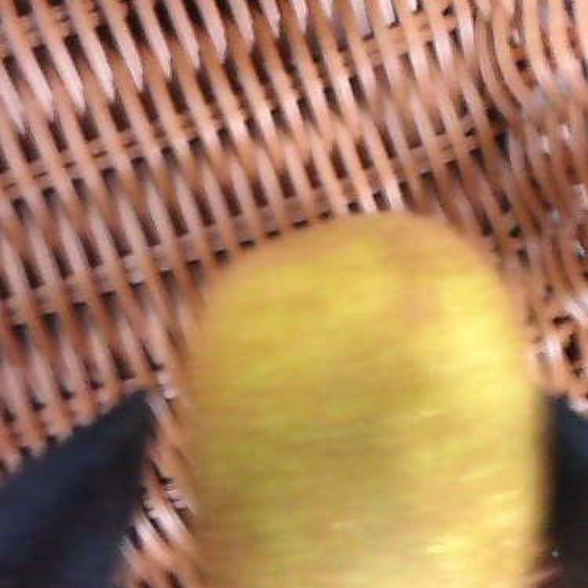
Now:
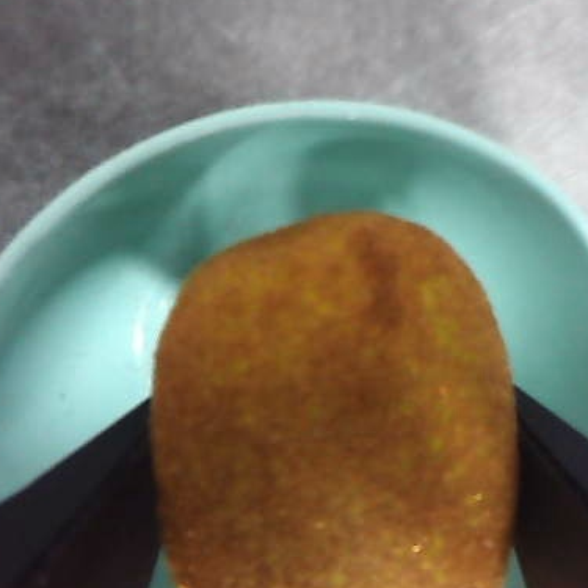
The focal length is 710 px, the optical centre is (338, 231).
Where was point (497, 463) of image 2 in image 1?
moved
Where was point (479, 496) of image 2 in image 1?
moved
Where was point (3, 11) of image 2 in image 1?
out of view
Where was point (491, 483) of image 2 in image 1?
moved
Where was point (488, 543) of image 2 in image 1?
moved
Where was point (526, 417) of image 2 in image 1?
on the gripper
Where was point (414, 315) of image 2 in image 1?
moved
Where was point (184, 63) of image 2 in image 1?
out of view
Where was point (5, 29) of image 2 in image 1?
out of view
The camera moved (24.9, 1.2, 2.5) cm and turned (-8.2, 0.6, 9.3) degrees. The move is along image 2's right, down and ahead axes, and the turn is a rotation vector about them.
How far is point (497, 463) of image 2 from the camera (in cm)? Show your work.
Same point in image 1: it moved, so can't triangulate
Estimated depth ≈ 10.0 cm
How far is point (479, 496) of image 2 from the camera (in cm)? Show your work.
Same point in image 1: it moved, so can't triangulate
Estimated depth ≈ 9.9 cm
